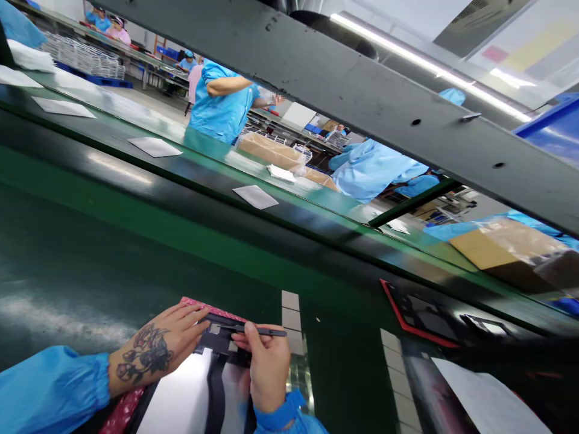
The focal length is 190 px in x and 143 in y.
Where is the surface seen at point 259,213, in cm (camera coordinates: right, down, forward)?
(-11.1, -1.7, 67.7)

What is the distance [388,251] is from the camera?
4.384 ft

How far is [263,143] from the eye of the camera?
1.57m

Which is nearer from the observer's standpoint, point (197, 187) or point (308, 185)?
point (197, 187)

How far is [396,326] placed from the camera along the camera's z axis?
0.64 metres

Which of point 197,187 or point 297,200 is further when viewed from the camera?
point 297,200

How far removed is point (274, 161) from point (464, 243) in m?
1.97

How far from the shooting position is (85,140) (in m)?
0.47

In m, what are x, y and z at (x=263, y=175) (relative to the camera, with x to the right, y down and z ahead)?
(-0.152, -0.311, 1.059)

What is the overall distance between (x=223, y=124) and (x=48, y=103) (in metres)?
0.86

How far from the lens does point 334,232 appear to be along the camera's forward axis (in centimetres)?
117.1

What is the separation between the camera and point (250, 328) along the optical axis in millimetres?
308

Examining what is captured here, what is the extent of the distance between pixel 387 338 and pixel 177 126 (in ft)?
6.00

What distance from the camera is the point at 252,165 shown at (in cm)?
112.7

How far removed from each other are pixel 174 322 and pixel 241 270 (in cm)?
20.8

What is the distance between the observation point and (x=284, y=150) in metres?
1.62

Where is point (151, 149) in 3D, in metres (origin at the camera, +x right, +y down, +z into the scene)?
(-0.573, -0.383, 0.662)

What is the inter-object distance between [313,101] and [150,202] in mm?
488

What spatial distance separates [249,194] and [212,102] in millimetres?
919

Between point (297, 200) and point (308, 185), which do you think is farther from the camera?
point (308, 185)

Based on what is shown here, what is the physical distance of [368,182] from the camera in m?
1.78
